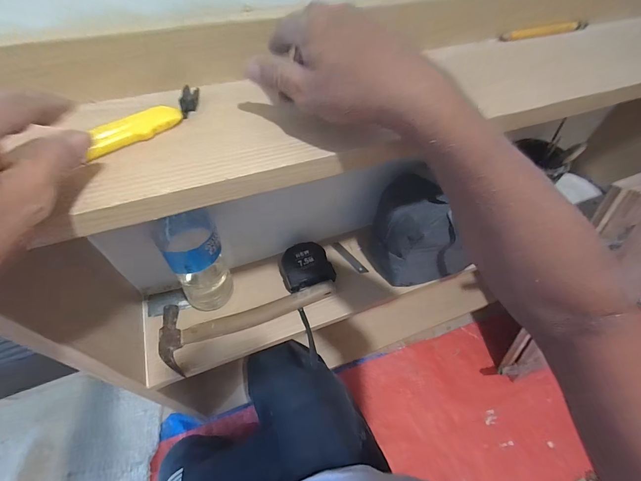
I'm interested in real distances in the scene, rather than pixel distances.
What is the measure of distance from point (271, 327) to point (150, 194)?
34.8 cm

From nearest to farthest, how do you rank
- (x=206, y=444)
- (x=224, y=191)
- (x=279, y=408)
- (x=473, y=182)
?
(x=473, y=182)
(x=224, y=191)
(x=279, y=408)
(x=206, y=444)

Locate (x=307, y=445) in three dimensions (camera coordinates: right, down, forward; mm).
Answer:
(-22, 364, 539)

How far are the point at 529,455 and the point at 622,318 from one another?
80.9 centimetres

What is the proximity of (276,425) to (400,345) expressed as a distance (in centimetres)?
50.9

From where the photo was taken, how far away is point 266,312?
19.86 inches

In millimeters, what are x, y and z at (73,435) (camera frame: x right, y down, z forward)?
(-640, 505, 785)

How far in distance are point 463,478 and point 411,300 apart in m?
0.447

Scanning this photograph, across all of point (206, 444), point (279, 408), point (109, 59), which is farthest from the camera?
point (206, 444)

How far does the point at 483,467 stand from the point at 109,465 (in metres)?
0.934

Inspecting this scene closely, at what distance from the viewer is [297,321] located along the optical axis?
510 mm

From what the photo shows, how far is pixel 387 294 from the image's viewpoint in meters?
0.552

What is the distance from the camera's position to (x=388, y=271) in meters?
0.531

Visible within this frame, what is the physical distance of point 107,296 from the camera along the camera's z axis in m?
0.424

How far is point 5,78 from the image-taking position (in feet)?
0.757

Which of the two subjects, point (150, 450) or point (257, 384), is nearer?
point (257, 384)

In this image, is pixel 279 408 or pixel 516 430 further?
pixel 516 430

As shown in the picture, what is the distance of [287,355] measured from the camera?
648 mm

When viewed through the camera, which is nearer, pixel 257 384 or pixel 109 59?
pixel 109 59

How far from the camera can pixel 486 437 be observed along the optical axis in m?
0.800

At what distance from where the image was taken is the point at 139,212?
211mm

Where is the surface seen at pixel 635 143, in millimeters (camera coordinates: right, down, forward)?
(703, -216, 677)

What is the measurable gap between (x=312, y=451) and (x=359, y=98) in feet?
1.876
